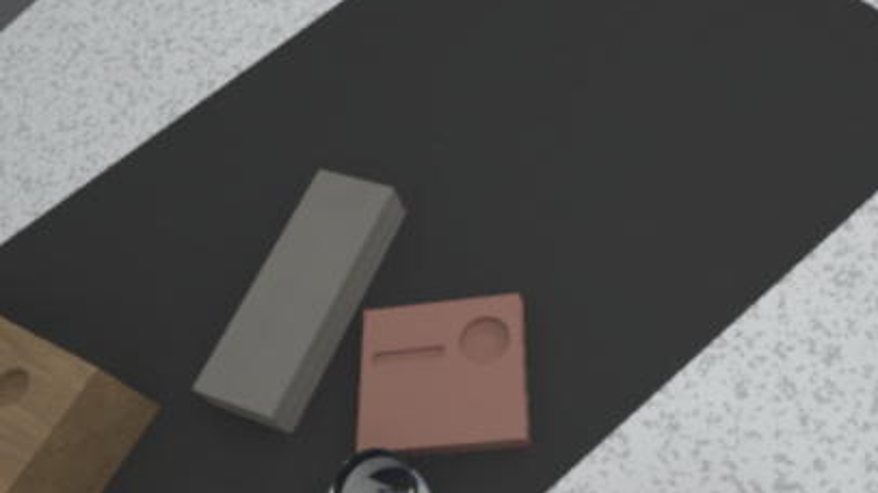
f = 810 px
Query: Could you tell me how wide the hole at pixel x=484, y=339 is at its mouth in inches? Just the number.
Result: 1.1
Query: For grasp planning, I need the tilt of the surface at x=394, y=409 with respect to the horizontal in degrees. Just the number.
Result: 0
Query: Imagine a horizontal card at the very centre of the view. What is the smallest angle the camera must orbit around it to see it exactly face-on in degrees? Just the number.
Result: 35
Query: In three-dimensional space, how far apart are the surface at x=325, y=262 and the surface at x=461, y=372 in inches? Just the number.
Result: 4.1
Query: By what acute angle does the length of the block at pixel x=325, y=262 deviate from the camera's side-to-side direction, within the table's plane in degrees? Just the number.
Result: 65
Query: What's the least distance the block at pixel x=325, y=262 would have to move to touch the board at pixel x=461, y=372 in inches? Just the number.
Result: 0.5
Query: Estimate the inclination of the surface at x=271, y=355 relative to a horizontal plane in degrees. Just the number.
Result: 0
